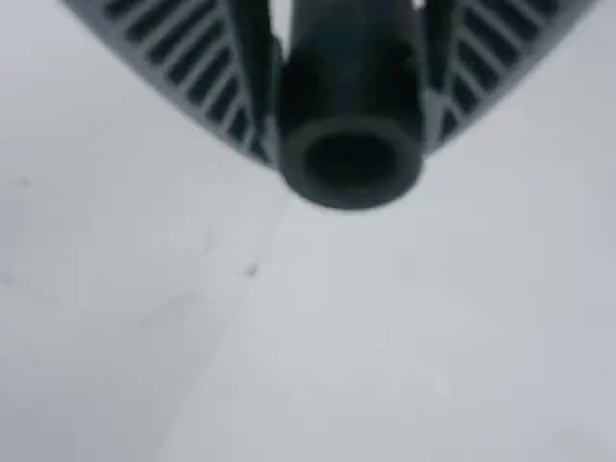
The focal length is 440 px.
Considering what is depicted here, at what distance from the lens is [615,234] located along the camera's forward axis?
0.552 feet
